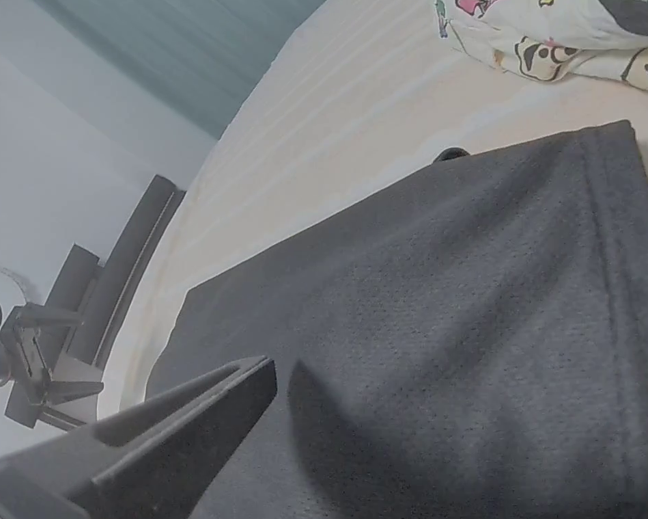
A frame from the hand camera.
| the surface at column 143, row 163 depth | 2.2 m. |
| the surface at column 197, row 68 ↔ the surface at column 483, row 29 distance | 2.3 m. |
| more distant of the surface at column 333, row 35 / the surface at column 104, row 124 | The surface at column 104, row 124. |
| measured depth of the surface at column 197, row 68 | 2.0 m. |
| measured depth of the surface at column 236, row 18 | 1.6 m. |
